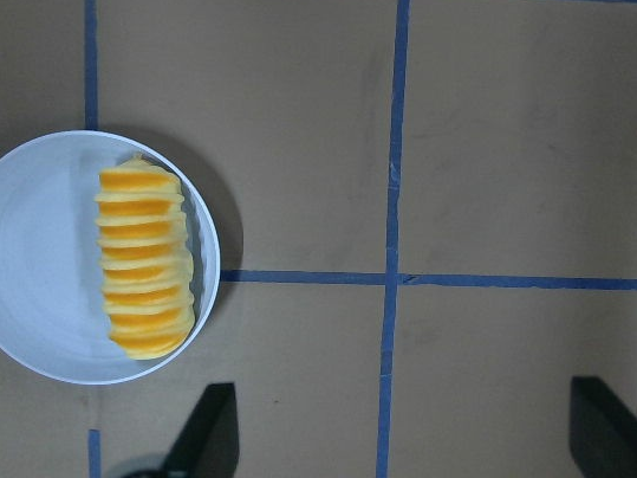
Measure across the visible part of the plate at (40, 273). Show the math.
Physical size ≈ 20.2 cm
Edges: (99, 131), (99, 383)
Apparent size = 383 − 131 = 252 px
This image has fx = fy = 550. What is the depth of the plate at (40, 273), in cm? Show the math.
Depth = focal length × physical size / apparent size = 550 × 20.2 / 252 = 44.1 cm
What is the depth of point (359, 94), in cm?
44.2
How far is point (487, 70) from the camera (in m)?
0.445
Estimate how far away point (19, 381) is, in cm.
46.1
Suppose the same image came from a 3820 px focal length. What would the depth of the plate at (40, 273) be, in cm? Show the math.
Depth = focal length × physical size / apparent size = 3820 × 20.2 / 252 = 306.2 cm
